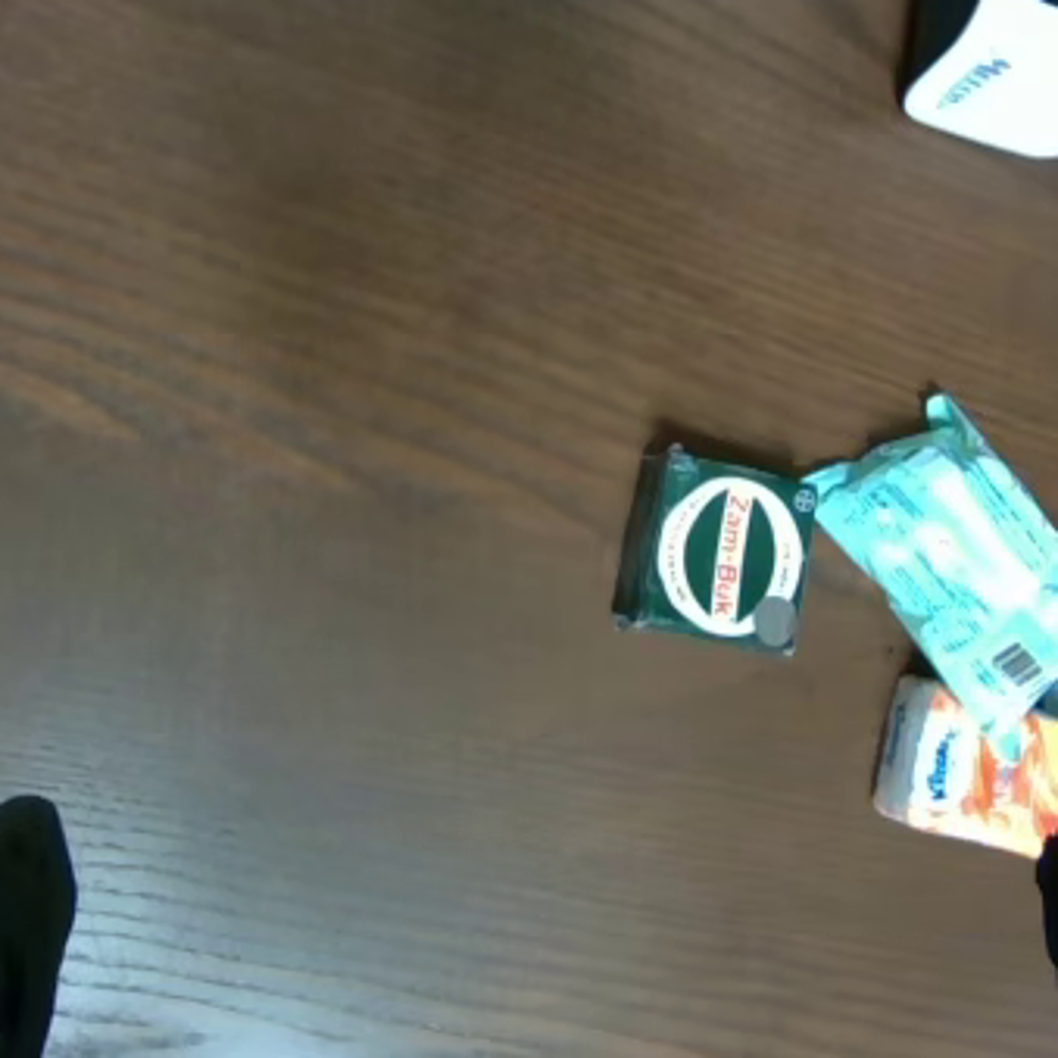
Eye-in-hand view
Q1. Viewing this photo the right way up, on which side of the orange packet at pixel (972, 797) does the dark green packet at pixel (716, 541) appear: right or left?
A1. left

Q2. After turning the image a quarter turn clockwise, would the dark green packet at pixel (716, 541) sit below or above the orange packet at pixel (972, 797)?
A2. above

